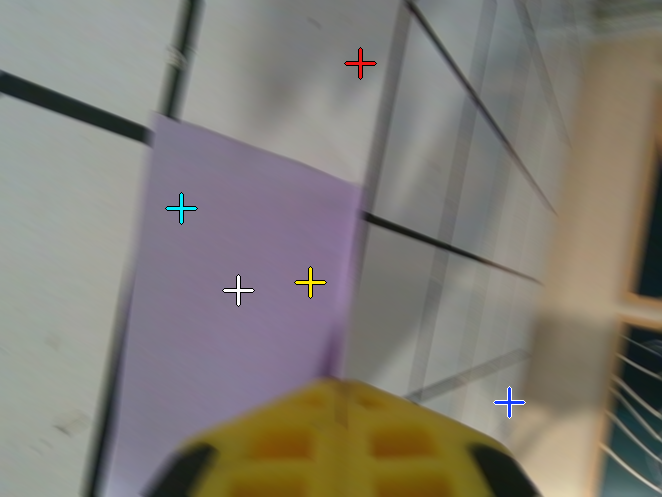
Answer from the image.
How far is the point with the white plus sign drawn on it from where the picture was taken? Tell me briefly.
Close to 130 mm.
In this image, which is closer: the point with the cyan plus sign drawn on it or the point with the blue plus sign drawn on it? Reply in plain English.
Should be the point with the cyan plus sign drawn on it.
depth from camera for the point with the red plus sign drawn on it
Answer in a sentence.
That's 163 mm.
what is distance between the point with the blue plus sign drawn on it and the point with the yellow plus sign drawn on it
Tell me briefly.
Roughly 488 mm in a straight line.
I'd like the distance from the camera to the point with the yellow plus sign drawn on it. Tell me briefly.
Estimated at 159 mm.
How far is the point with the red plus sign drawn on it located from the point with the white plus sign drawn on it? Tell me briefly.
About 102 mm.
